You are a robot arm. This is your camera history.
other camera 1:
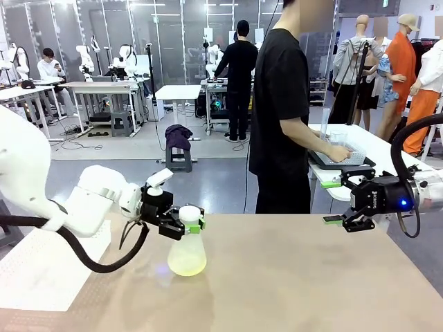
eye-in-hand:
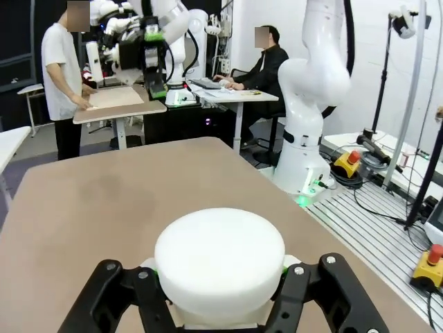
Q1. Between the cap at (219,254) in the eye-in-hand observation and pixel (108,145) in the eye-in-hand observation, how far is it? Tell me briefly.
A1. About 3063 mm.

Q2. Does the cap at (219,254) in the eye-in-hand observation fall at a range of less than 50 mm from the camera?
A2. No.

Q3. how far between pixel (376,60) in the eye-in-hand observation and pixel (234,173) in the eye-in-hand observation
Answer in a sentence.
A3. It's about 2170 mm.

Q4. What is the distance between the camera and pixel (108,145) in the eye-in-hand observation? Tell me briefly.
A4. 2825 mm, roughly.

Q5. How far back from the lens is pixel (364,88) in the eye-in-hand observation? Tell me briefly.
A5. Roughly 2093 mm from the viewpoint.

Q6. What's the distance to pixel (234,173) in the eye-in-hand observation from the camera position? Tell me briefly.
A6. Estimated at 584 mm.

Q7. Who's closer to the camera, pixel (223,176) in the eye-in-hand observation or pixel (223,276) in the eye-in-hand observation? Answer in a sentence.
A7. Pixel (223,276) in the eye-in-hand observation sits closer.

